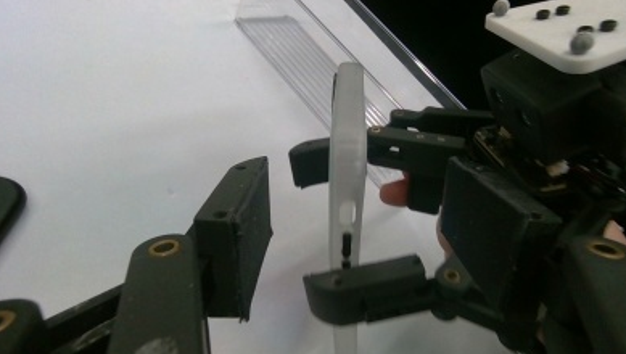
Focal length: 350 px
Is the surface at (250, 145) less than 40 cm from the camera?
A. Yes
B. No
A.
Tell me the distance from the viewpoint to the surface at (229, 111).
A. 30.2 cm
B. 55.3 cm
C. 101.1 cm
A.
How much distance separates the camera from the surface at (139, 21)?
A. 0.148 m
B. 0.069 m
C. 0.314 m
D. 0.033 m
C.
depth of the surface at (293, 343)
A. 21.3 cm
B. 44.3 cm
A.
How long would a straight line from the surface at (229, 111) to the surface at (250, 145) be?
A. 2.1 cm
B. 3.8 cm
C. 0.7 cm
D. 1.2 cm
B.
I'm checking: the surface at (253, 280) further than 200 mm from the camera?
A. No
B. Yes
A.
